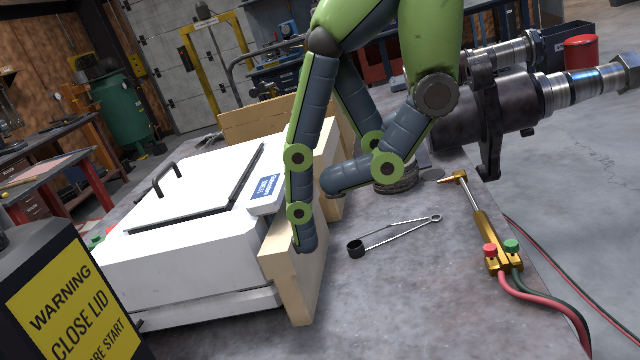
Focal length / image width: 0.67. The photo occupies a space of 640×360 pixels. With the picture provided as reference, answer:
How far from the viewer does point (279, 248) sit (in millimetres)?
659

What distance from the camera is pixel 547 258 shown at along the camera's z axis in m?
1.898

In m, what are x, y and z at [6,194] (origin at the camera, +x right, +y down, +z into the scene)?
(-1.608, 0.074, 2.211)

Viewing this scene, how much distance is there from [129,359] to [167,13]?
6.432 meters

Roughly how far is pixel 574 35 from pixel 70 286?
169.60 inches

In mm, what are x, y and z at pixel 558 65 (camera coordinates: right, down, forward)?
(2097, -1007, 3791)

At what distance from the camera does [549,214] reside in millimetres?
2187

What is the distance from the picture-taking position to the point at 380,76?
5658 mm

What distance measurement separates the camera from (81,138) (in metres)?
5.610

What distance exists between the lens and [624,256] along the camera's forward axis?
178.8 cm

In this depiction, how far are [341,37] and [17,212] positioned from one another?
8.342 feet

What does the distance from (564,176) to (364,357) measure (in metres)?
2.287

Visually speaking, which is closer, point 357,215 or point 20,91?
point 357,215

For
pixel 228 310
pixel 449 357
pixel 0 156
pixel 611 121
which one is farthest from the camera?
pixel 0 156

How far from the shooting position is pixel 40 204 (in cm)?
385.7

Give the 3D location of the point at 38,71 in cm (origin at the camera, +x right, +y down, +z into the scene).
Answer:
(-338.5, -130.5, 518.4)

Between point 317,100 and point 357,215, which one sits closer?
point 317,100

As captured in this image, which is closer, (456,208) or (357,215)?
(456,208)

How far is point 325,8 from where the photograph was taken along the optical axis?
0.196m

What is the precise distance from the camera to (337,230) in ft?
3.138

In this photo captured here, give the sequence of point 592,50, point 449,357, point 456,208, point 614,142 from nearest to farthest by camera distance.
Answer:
point 449,357
point 456,208
point 614,142
point 592,50

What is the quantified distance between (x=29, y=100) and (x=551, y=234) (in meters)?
5.426

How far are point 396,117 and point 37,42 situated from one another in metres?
6.369
